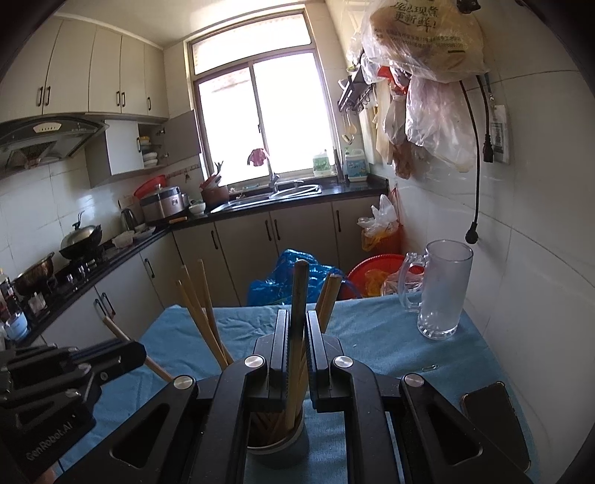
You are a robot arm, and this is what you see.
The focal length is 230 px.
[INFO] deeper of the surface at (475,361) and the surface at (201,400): The surface at (475,361).
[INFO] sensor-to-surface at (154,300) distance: 47.8 inches.
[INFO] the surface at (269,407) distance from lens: 2.6 inches.
